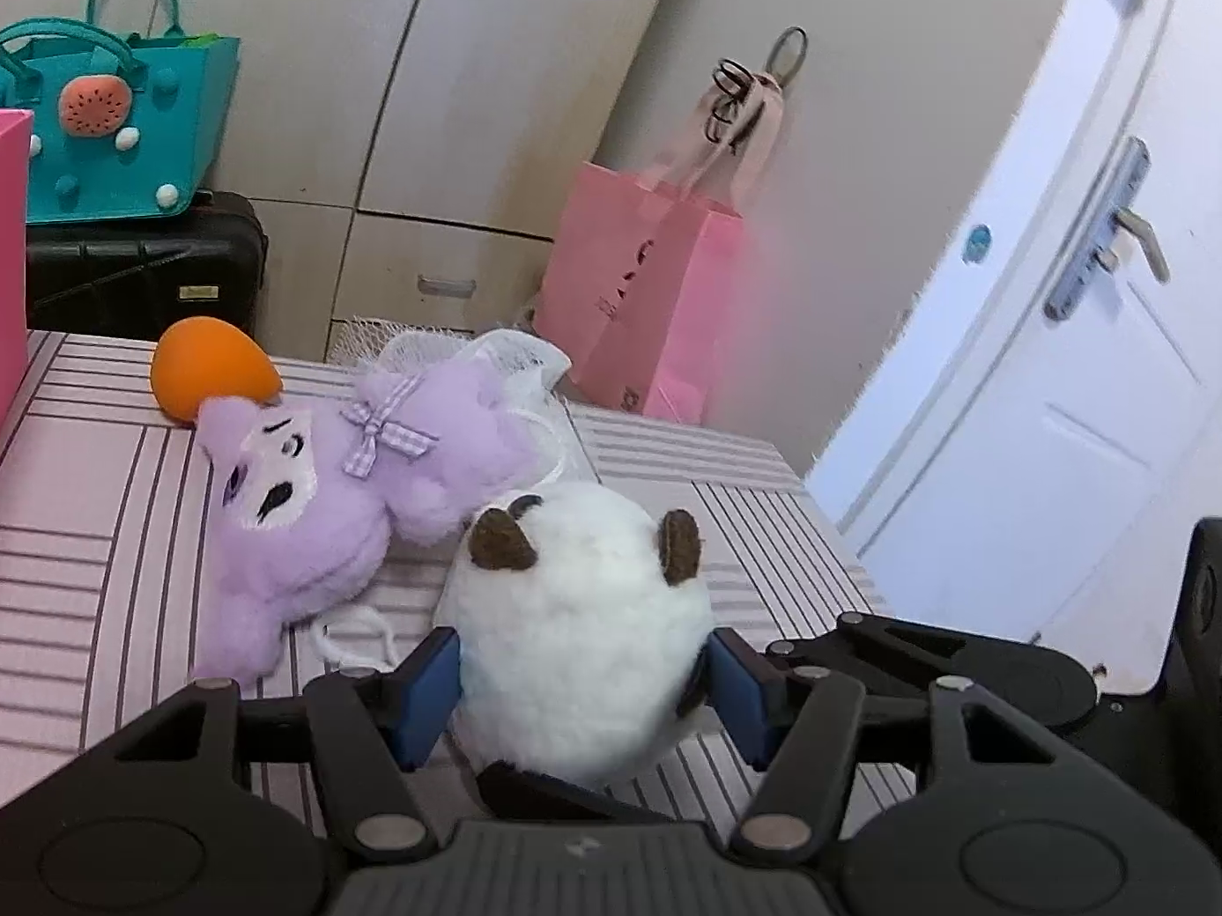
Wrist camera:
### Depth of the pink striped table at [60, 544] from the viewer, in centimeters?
approx. 16.0 cm

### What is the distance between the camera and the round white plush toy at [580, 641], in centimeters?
approx. 14.0 cm

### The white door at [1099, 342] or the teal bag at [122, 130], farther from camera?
the white door

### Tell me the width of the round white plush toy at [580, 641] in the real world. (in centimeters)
approx. 6.4 cm

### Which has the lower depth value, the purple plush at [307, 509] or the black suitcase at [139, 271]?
the purple plush

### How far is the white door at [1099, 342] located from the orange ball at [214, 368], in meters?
approx. 0.829 m

